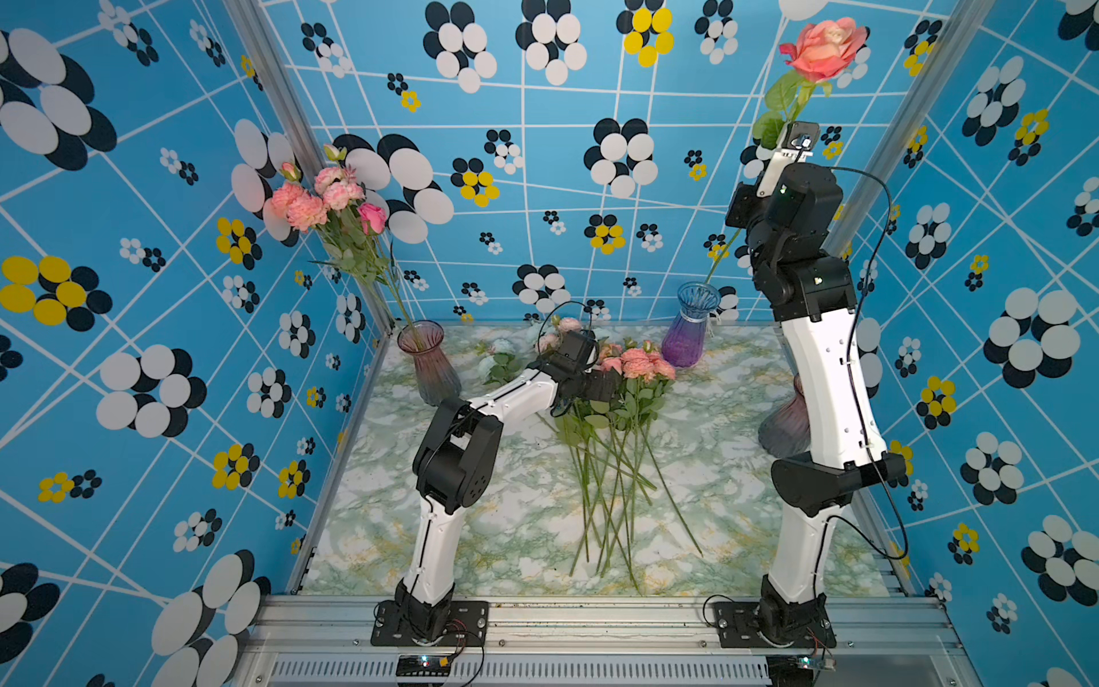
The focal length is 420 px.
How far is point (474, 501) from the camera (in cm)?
57.5
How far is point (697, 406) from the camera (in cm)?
105.4
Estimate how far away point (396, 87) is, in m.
0.802
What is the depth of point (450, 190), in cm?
96.0
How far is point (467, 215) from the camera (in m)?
1.008
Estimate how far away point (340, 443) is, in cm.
103.4
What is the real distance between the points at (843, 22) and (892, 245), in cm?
55.9
